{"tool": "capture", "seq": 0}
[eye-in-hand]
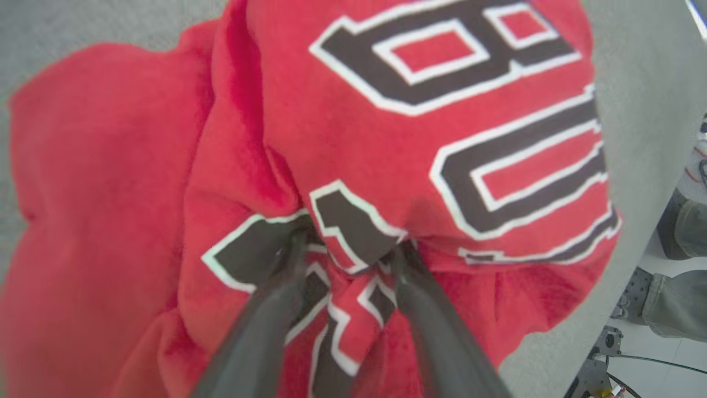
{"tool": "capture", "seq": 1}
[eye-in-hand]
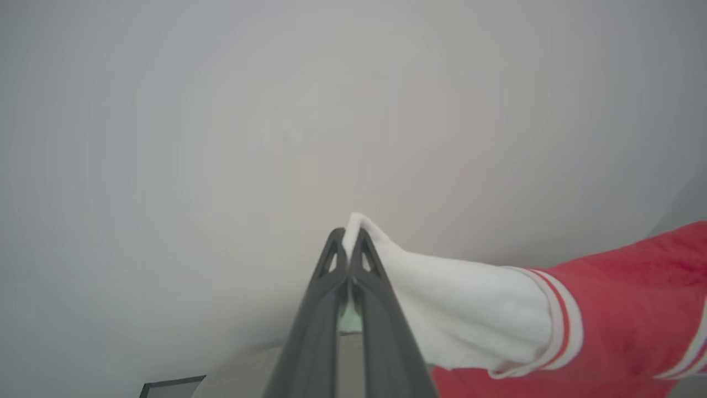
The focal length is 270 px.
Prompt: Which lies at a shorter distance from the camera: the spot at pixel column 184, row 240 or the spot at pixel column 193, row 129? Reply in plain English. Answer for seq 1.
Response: Of the spot at pixel column 193, row 129 and the spot at pixel column 184, row 240, the one nearer the lens is the spot at pixel column 193, row 129.

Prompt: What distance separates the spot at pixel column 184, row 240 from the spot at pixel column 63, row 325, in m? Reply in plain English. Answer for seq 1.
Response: The actual distance between the spot at pixel column 184, row 240 and the spot at pixel column 63, row 325 is close to 0.289 metres.

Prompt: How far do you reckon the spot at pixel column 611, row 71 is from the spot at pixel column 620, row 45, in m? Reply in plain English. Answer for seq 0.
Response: The distance separating the spot at pixel column 611, row 71 and the spot at pixel column 620, row 45 is roughly 0.041 metres.

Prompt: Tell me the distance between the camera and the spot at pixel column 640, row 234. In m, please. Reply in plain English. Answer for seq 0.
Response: The z-distance from the camera to the spot at pixel column 640, row 234 is 0.216 metres.

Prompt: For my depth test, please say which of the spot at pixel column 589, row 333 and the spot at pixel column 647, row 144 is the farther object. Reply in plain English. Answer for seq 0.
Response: Comparing the spot at pixel column 589, row 333 with the spot at pixel column 647, row 144, the object at greater depth is the spot at pixel column 647, row 144.

